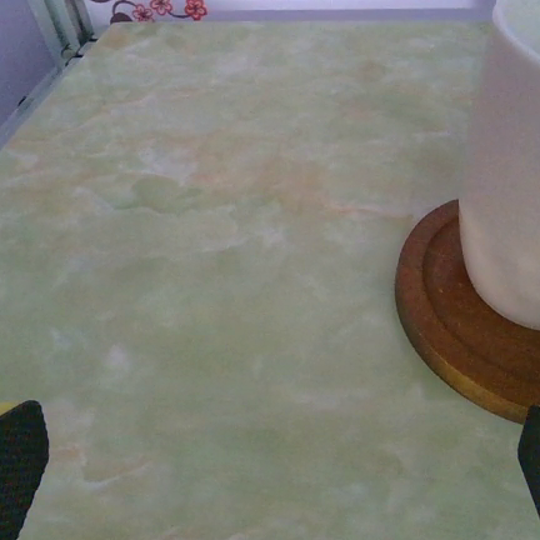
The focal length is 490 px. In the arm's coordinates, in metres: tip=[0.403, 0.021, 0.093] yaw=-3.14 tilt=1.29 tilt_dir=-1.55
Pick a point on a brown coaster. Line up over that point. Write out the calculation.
Brown coaster: pixel (506, 366)
Spot straight below the gripper: (297, 518)
Error right in the picture ≈ 0.073 m
Error up in the picture ≈ 0.044 m
Picture right, in the arm's axes = (cos(yaw), sin(yaw)) = (cos(-3.14), sin(-3.14)) = (-1.000, -0.002)
Picture up, in the arm's axes = (-sin(yaw), cos(yaw)) = (0.002, -1.000)
Move = error right * picture right + error up * picture up = 0.073 * (-1.000, -0.002) + 0.044 * (0.002, -1.000) = (-0.073, -0.044) m
Goal = tip + move = (0.403, 0.021) + (-0.073, -0.044) = (0.330, -0.023) m
Length of the move = sqrt((-0.073)^2 + (-0.044)^2) = 0.085 m
Already lined up (within 0.02 m)? 0.085 >= 0.02, so no
